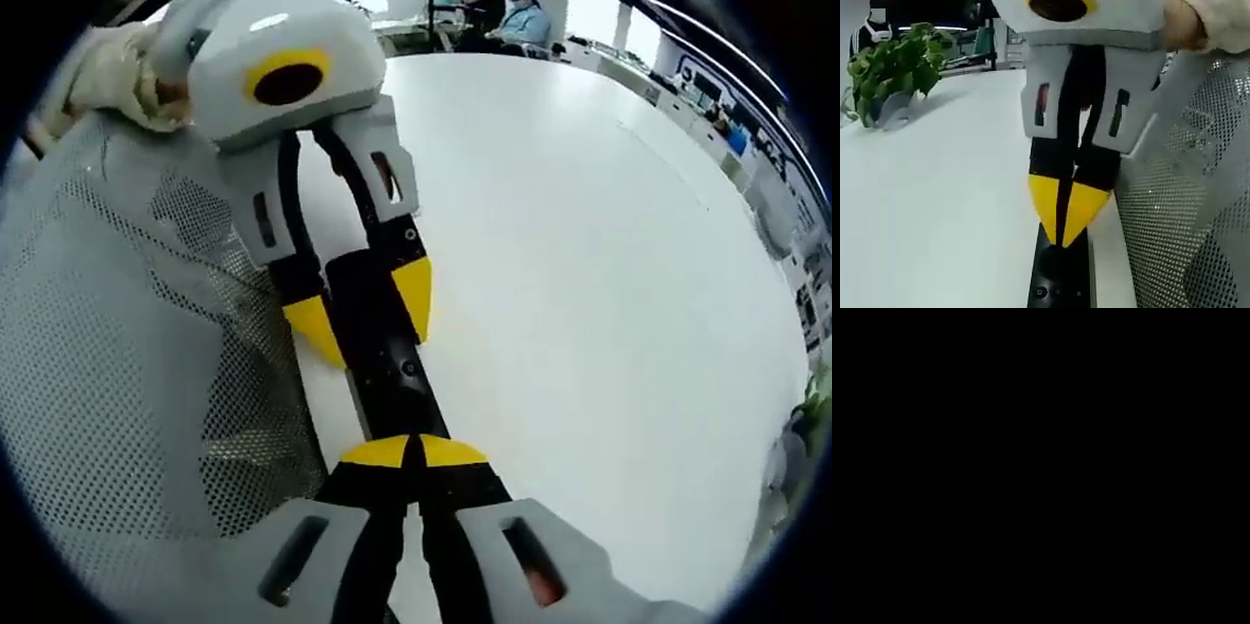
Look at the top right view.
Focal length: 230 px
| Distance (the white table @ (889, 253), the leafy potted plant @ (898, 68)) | 22 in |
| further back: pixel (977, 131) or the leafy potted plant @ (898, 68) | the leafy potted plant @ (898, 68) |
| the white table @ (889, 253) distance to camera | 6 in |
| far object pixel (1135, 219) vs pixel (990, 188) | pixel (990, 188) |
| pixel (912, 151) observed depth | 13 in |
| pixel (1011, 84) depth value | 33 in |
